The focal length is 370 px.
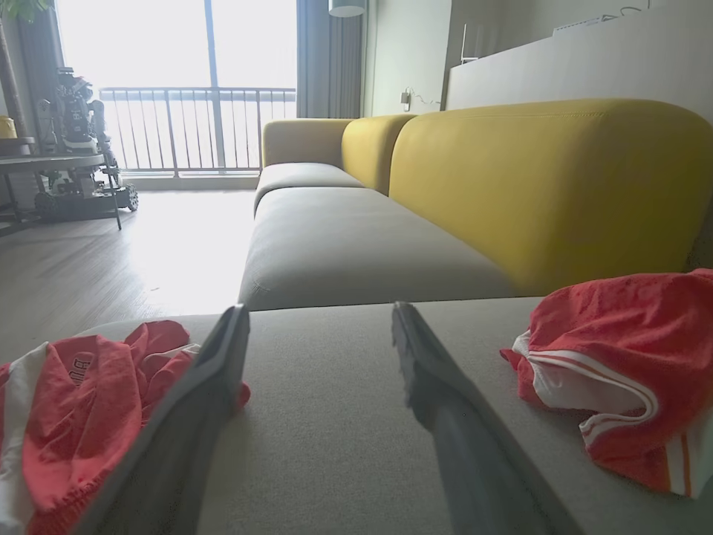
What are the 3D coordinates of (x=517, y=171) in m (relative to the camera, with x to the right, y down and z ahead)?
(0.348, -0.211, 0.826)

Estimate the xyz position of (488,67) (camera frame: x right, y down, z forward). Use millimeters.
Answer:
(520, -793, 1467)

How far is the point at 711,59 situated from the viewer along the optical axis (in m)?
0.714

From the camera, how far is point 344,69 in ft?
10.792

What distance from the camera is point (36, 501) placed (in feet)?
0.636

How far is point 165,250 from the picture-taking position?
1813 millimetres

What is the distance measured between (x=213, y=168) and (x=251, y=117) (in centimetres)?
63.2

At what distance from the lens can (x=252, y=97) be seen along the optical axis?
10.983 feet

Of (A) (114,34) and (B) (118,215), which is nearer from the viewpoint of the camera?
(B) (118,215)

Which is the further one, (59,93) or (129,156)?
(129,156)

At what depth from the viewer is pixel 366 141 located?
1965 millimetres

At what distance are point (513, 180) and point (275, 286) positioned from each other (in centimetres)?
56.6

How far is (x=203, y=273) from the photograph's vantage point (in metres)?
1.558

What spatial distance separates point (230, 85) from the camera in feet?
10.720

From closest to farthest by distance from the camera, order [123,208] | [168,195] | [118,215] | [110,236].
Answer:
[110,236] → [118,215] → [123,208] → [168,195]

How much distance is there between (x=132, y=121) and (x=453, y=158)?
3.353m

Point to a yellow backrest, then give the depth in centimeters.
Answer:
(547, 186), 74.1 centimeters

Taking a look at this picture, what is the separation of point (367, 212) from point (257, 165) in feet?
9.158
